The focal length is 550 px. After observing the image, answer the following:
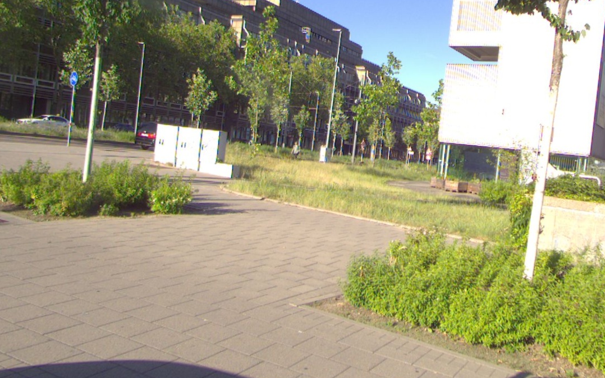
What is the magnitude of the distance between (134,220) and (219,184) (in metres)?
7.44

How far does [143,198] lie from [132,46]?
61639 millimetres

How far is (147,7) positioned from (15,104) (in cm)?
7543

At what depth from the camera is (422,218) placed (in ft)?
35.4

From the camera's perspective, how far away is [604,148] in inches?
1294

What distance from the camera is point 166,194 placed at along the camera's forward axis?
8.90 meters

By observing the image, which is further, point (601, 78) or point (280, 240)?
point (601, 78)

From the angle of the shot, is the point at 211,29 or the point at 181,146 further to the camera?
the point at 211,29

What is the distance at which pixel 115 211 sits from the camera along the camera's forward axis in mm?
8397

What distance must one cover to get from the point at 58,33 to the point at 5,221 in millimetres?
59751

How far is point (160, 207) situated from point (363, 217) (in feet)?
12.5

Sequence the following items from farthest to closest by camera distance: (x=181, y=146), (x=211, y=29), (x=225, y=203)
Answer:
(x=211, y=29), (x=181, y=146), (x=225, y=203)

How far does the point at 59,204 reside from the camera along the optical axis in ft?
26.7

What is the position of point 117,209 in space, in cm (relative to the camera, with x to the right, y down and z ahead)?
(-274, 28, 893)

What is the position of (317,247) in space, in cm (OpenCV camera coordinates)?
(23, 74, 754)

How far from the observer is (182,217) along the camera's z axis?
8.89 m

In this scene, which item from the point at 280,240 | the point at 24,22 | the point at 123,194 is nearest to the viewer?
the point at 280,240

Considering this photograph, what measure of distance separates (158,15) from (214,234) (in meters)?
3.98

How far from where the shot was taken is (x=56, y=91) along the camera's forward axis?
7242 centimetres

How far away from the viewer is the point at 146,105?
83572mm

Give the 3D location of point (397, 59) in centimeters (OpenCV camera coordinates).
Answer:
(651, -857, 3722)

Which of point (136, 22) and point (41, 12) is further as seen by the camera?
point (41, 12)

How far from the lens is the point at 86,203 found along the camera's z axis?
27.0 feet
